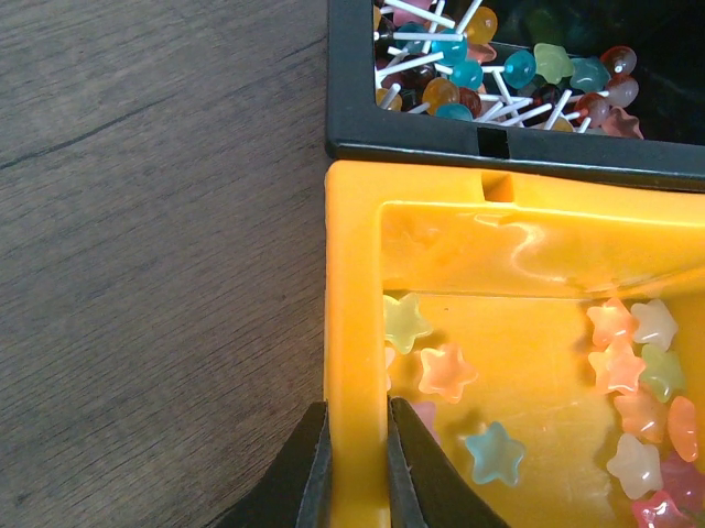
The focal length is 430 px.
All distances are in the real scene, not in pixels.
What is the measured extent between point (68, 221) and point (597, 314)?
0.633ft

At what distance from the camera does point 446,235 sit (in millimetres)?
100

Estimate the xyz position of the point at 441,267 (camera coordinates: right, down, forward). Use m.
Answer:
(0.024, 0.000, 0.125)

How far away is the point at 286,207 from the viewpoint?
0.162m

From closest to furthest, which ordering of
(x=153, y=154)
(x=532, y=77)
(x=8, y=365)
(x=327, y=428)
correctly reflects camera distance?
1. (x=327, y=428)
2. (x=8, y=365)
3. (x=153, y=154)
4. (x=532, y=77)

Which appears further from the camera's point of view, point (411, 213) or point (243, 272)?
point (243, 272)

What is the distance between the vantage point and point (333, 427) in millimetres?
75

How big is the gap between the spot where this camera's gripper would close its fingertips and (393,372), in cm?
5.1

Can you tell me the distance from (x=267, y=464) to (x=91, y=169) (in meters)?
0.118

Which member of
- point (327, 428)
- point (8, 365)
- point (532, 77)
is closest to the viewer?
point (327, 428)

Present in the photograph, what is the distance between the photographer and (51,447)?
127 mm

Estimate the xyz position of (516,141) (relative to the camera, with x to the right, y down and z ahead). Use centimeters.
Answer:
(3.4, -2.7, 9.3)

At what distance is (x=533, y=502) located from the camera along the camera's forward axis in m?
0.144

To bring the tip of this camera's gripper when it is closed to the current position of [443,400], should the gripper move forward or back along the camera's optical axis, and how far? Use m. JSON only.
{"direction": "forward", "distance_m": 0.051}

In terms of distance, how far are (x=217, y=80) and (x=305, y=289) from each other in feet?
0.298

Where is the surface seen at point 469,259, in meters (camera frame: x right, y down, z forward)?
(0.031, -0.002, 0.117)

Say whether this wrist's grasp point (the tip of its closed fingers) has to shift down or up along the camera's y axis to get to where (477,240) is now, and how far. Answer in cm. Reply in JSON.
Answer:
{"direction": "up", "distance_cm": 4.1}

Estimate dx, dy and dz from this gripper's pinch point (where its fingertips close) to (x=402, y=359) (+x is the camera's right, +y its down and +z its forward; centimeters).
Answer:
(1.5, -0.4, 5.1)

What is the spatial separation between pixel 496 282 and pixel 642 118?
0.120 m

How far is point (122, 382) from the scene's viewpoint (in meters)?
0.136

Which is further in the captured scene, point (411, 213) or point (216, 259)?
point (216, 259)

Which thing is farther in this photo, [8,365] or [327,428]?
[8,365]

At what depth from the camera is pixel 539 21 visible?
0.611 ft

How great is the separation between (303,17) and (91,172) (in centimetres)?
10.8

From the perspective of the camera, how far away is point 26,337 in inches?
5.25

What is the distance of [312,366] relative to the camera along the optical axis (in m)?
0.149

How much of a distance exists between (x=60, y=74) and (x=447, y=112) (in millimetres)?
143
